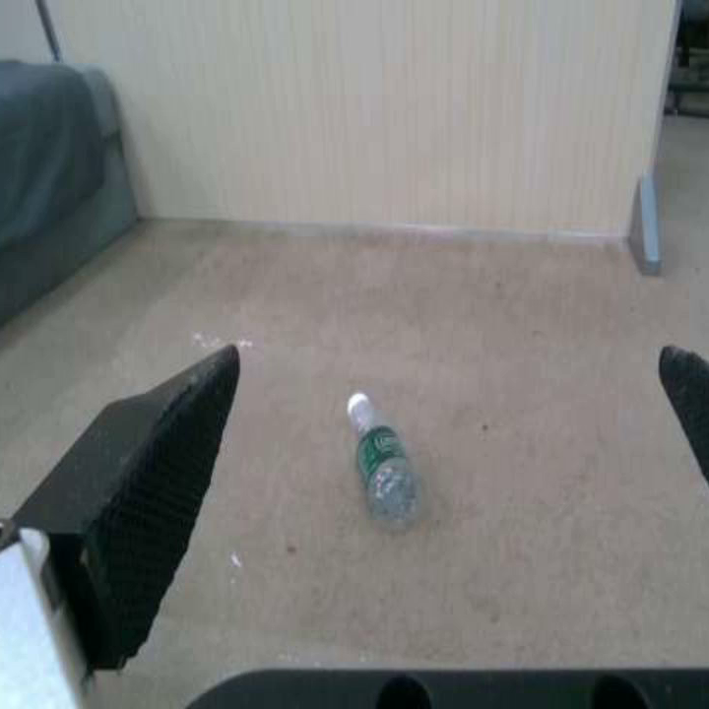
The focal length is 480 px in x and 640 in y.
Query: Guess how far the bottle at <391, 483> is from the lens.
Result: It's about 51.1 cm away.
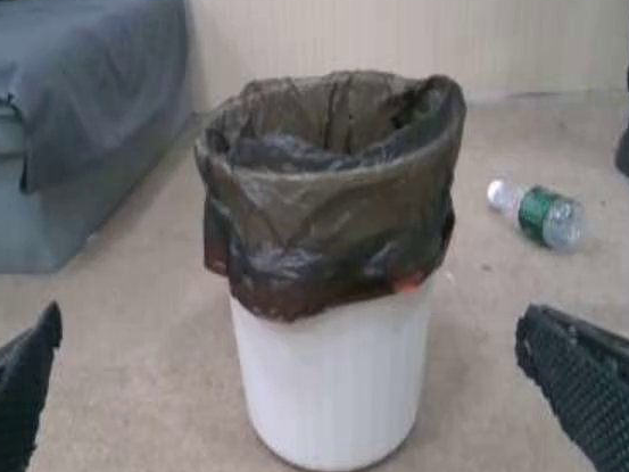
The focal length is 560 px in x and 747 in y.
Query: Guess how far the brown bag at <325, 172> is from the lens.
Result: It's about 44.6 cm away.
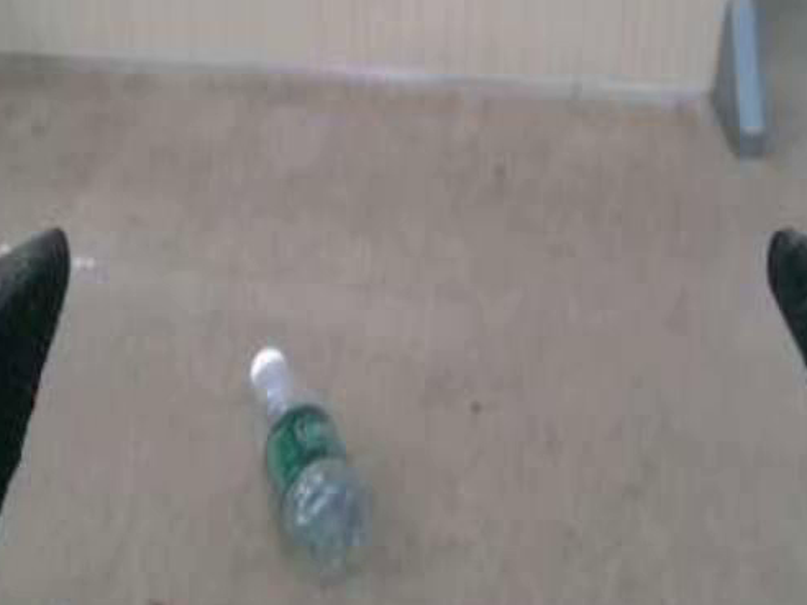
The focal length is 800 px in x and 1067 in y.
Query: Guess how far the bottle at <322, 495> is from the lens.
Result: It's about 51.8 cm away.
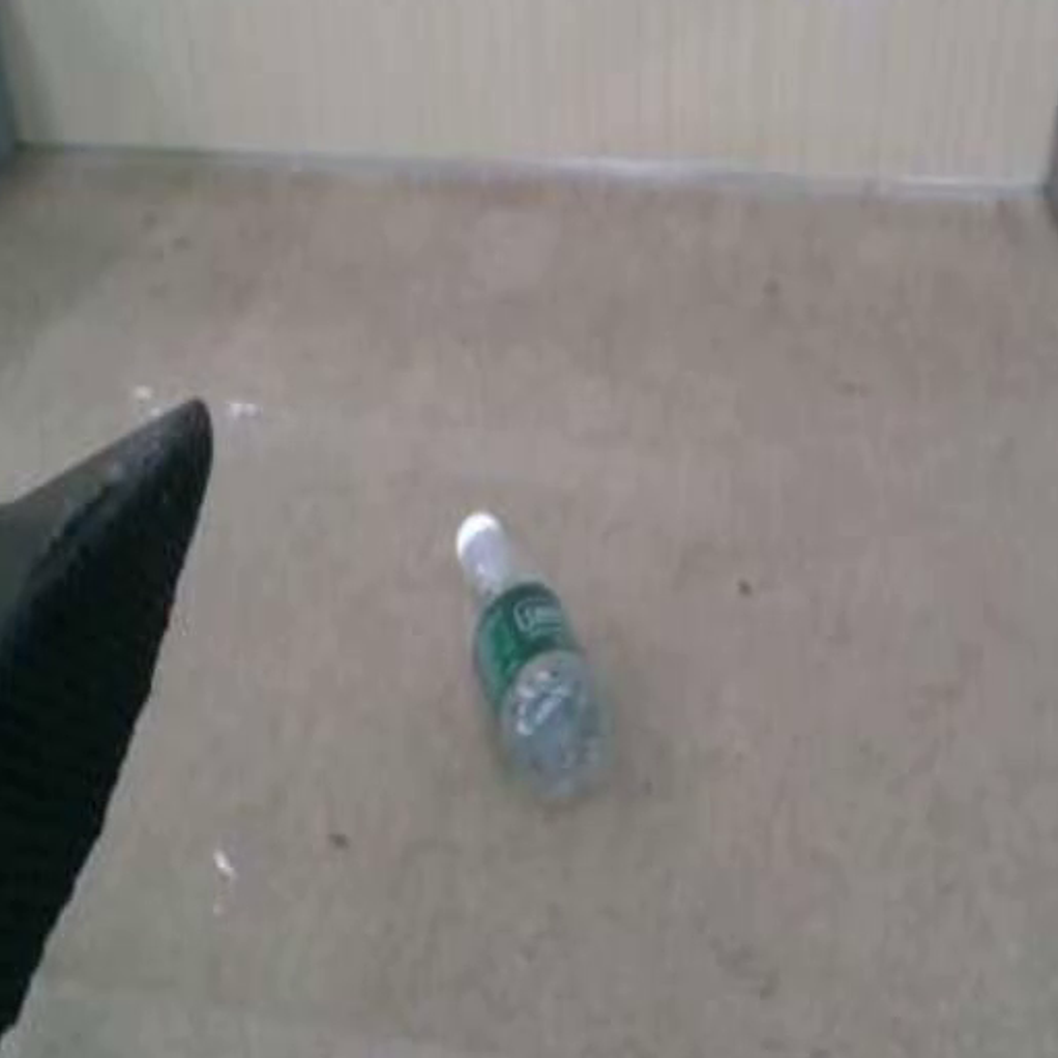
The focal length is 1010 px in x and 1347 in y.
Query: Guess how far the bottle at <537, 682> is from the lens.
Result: It's about 51.6 cm away.
